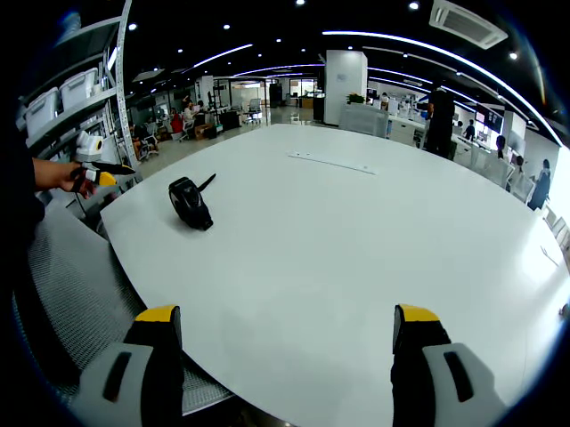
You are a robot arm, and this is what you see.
further back: the point at 379,360 or the point at 197,113: the point at 197,113
line length the point at 388,214 to the point at 407,165: 0.401 meters
the point at 407,165 depth estimate: 0.595 meters
d(the point at 379,360, the point at 197,113): 5.170 meters
the point at 387,343 z-depth: 0.161 meters
closer: the point at 388,214 or the point at 401,298: the point at 401,298
